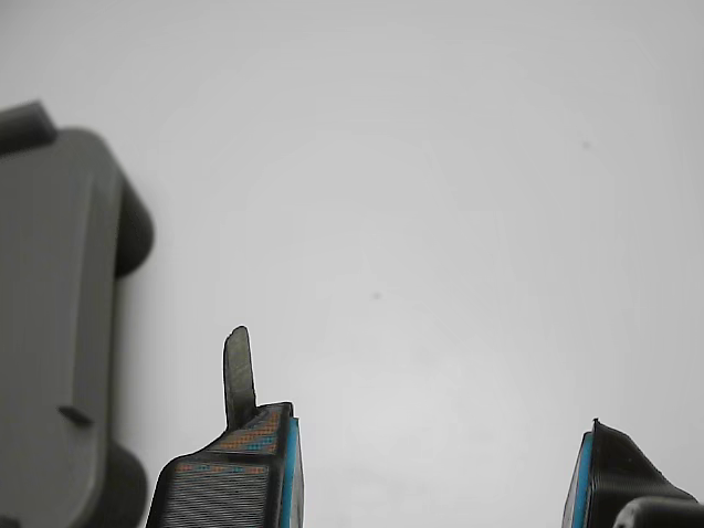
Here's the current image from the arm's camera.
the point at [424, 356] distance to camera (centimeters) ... 29.6
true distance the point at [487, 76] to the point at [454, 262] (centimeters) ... 10.1
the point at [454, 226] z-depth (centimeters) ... 31.9
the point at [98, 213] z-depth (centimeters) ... 26.8
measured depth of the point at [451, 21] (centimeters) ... 37.0
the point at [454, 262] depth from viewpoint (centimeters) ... 31.2
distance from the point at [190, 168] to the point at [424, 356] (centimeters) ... 14.1
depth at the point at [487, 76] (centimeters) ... 35.2
